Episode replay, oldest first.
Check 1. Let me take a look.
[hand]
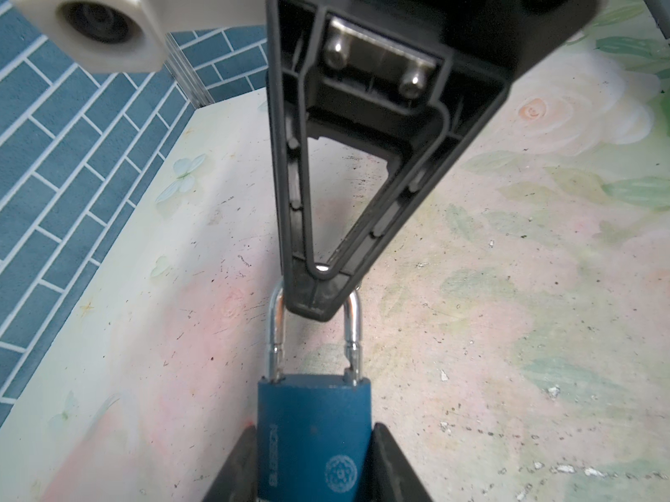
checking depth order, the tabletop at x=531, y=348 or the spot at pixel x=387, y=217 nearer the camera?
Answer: the spot at pixel x=387, y=217
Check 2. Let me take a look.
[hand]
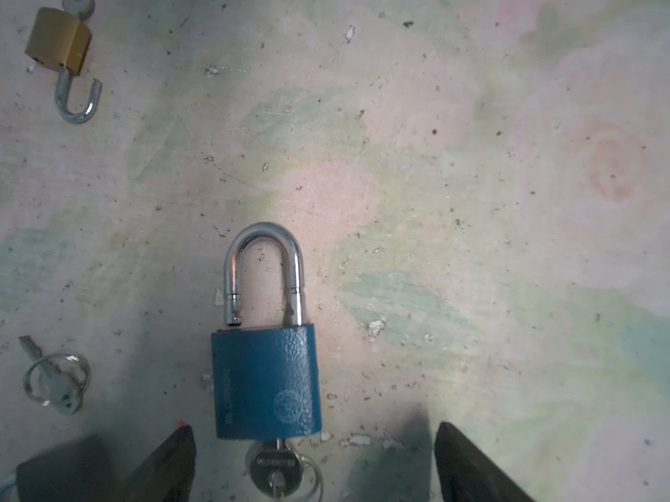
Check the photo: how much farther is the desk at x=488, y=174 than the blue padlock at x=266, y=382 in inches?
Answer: 0.9 in
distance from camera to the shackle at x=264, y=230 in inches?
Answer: 4.4 in
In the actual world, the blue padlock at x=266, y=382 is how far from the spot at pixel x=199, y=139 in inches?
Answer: 3.8 in
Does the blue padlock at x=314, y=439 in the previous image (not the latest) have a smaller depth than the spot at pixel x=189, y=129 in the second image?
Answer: yes
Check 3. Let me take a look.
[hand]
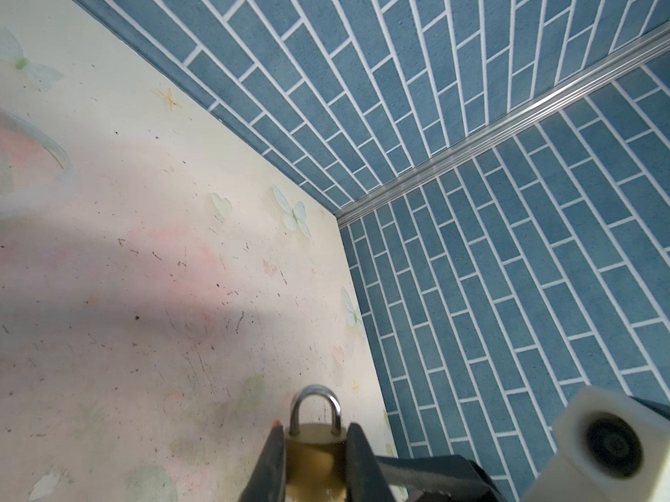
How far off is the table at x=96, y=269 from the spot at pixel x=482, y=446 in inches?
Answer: 26.0 in
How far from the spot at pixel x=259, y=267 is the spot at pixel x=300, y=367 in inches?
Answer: 5.5 in
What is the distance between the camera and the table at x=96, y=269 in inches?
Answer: 7.9 in
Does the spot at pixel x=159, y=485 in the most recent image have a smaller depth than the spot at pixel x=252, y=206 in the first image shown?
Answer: yes
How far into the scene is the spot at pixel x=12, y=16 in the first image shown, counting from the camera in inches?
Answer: 15.2 in
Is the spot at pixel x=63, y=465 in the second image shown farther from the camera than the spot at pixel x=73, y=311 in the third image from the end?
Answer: no
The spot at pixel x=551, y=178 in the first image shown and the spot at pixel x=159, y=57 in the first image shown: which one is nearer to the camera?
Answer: the spot at pixel x=159, y=57 in the first image shown
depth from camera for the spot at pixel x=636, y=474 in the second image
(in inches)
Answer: 3.9 in
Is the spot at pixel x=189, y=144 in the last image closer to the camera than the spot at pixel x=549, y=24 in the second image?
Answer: no
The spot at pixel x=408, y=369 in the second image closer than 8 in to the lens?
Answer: yes
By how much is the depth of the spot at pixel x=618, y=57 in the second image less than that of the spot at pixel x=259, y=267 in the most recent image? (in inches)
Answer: 10.3 in
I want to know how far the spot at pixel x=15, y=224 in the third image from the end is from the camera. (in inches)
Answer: 14.5 in
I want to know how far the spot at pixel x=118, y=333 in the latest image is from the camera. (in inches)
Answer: 7.7 in
